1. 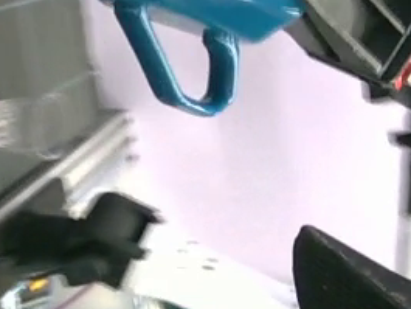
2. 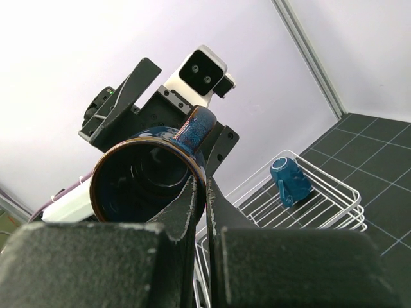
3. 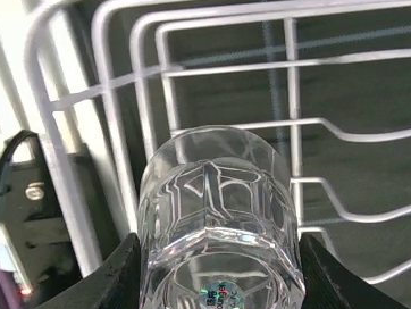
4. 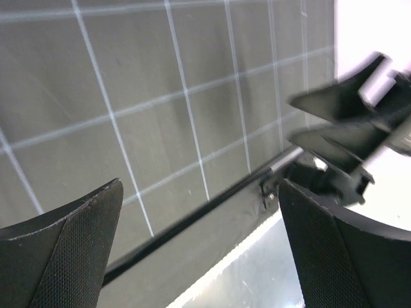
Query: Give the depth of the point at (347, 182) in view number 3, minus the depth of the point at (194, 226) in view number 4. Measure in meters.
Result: -0.156 m
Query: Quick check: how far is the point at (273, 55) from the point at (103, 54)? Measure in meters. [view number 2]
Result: 0.527 m
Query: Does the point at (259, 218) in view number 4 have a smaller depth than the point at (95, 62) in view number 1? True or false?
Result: true
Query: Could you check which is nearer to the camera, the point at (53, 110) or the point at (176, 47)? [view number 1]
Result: the point at (53, 110)
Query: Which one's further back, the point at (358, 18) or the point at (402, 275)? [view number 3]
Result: the point at (402, 275)
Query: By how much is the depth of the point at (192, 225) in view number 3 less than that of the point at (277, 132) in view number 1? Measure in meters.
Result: 0.722 m
